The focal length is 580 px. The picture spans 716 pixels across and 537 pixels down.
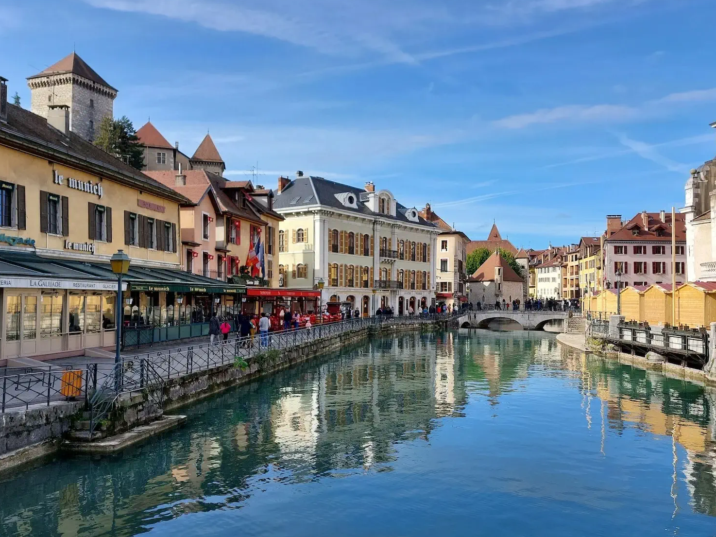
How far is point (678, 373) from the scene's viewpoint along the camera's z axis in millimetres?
27828

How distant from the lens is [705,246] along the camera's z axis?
40.3 meters

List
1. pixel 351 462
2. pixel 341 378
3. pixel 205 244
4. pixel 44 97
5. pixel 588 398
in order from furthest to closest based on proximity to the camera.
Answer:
pixel 44 97 → pixel 205 244 → pixel 341 378 → pixel 588 398 → pixel 351 462

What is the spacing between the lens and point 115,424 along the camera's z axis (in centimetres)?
1355

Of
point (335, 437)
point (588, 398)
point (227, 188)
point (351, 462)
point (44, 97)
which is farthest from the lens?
point (44, 97)

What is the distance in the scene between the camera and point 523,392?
2452 centimetres

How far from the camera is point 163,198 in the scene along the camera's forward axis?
94.0 feet

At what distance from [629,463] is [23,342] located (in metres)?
16.9

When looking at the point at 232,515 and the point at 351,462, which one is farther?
the point at 351,462

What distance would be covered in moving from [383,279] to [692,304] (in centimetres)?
3599

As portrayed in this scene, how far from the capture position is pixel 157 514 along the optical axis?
10194 millimetres

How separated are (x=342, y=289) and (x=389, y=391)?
3280 cm

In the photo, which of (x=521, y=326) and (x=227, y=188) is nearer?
(x=227, y=188)

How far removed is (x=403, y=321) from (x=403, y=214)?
16126 mm

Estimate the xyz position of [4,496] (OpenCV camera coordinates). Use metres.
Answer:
(-6.13, 3.96, 10.18)

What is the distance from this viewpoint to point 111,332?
22395mm

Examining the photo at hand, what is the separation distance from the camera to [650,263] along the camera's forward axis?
69.7 m

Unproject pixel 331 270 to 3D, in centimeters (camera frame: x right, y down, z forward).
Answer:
(-247, 25, 5490)

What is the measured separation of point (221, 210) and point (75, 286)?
1867 centimetres

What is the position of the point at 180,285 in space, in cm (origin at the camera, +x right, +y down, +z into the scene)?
(-731, 73, 2424)

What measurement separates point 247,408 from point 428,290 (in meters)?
53.1

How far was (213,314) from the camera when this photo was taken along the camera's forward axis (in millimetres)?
31610

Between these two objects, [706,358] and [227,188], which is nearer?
[706,358]
